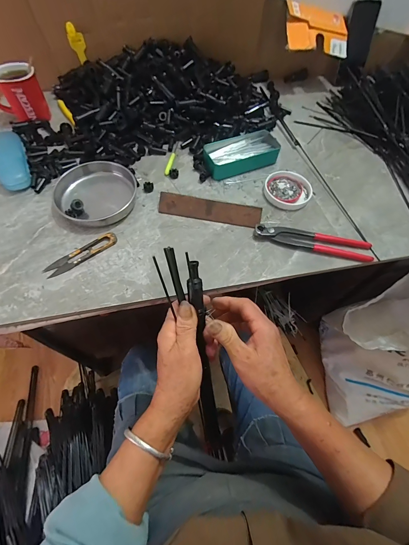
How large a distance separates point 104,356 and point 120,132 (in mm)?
708

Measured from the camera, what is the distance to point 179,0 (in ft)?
1.989

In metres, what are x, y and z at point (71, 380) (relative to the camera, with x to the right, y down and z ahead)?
(-0.514, 0.416, 1.014)

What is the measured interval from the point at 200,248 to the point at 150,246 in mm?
84

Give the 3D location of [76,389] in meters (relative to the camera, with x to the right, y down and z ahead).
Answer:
(-0.463, 0.424, 0.953)

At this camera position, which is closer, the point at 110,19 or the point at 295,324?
the point at 110,19

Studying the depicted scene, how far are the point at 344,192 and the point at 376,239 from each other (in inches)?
4.74

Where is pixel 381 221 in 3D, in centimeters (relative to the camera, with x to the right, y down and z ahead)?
(33.8, -9.7, 50.2)

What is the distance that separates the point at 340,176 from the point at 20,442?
4.188 ft

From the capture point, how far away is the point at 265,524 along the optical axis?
0.245 m

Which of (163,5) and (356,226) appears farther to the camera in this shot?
(163,5)

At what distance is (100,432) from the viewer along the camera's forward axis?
777 millimetres

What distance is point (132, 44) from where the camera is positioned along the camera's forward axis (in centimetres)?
64.9

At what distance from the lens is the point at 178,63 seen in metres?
0.596

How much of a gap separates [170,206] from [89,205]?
0.150m

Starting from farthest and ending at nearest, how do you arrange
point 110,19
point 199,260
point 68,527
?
point 110,19
point 199,260
point 68,527

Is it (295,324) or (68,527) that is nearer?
(68,527)

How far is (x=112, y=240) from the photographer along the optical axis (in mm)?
435

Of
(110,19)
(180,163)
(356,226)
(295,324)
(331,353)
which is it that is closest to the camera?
(356,226)

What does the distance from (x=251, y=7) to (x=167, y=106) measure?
0.309 metres

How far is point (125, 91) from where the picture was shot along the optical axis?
0.587m

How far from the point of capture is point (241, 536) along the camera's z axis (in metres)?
0.239

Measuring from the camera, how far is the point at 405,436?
1.041 m
